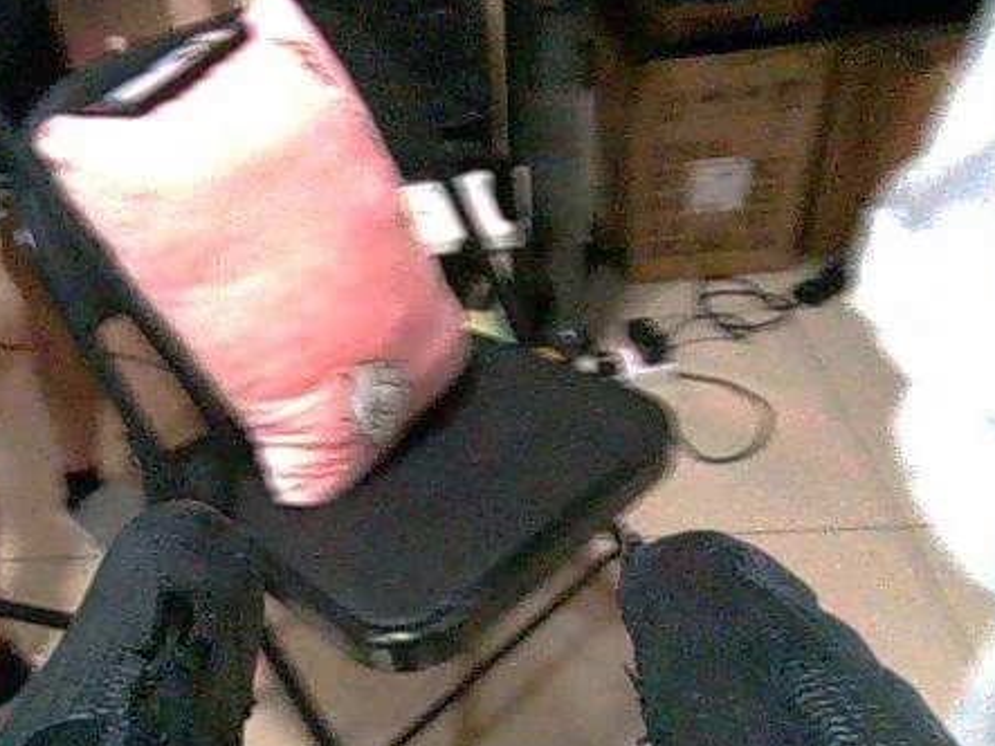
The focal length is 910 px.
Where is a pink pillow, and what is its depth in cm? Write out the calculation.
Position in the image: (245, 201)
Opposite edges: (180, 94), (403, 429)
Span in the image = √((403 − 180)² + (429 − 94)²) = 402 px
Actual span ≈ 32.0 cm
Depth = focal length × actual span / span in the image = 910 × 32.0 / 402 = 72.4 cm
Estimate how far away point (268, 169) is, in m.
0.694
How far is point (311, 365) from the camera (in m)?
0.721
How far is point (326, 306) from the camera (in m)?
0.717
